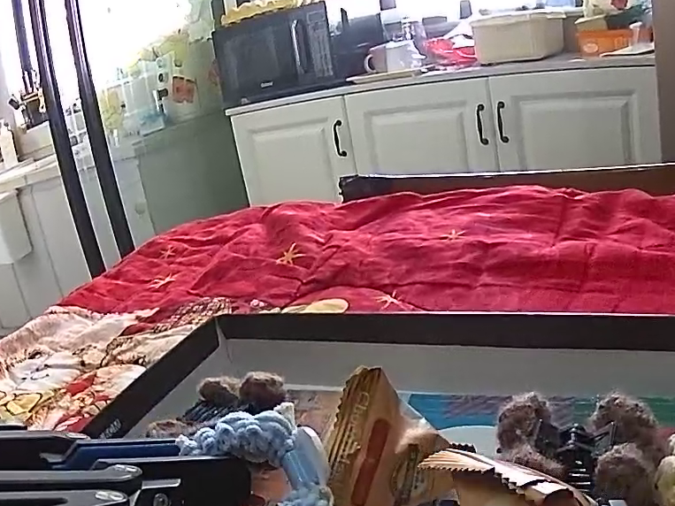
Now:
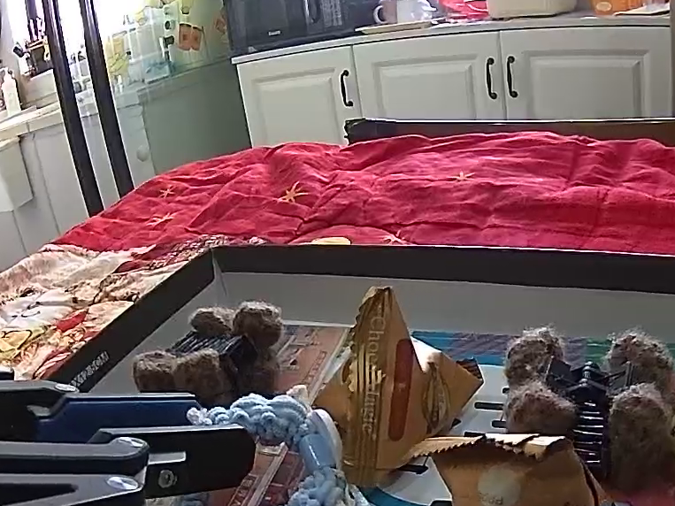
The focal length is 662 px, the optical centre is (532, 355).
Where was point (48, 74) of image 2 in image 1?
[44, 126]
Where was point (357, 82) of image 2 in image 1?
[350, 132]
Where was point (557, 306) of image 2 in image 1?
[546, 365]
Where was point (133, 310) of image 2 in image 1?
[142, 378]
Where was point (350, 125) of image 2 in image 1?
[344, 181]
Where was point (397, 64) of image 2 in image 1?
[389, 112]
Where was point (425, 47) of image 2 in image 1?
[415, 95]
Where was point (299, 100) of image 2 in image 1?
[293, 151]
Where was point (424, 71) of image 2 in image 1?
[415, 119]
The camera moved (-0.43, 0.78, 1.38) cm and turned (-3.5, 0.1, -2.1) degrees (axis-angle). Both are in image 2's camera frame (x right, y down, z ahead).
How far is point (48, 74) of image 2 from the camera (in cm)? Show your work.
In image 1: (44, 126)
Lens distortion: too large to triangulate
Estimated depth ≈ 246.0 cm
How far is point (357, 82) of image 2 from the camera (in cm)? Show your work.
In image 1: (350, 132)
Lens distortion: too large to triangulate
Estimated depth ≈ 174.0 cm
